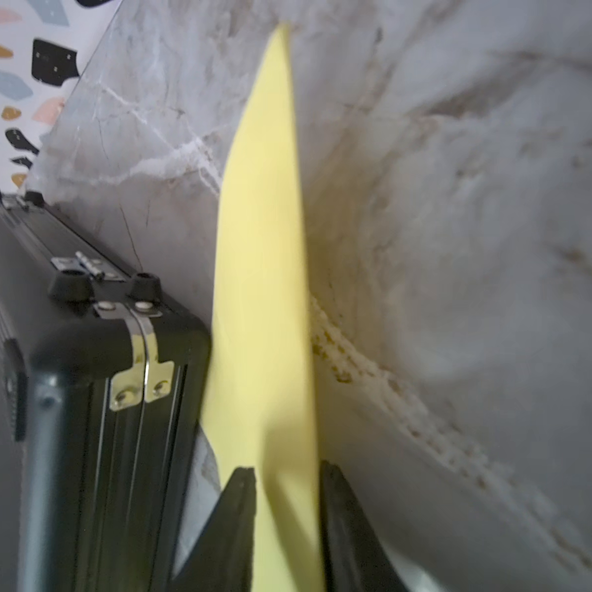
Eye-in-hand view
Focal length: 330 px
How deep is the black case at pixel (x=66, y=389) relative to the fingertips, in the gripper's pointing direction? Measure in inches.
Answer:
0.6 inches
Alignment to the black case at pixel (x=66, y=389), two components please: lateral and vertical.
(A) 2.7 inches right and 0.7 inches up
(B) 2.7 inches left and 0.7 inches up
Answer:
B
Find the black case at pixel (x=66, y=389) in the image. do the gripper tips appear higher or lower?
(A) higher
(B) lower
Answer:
B
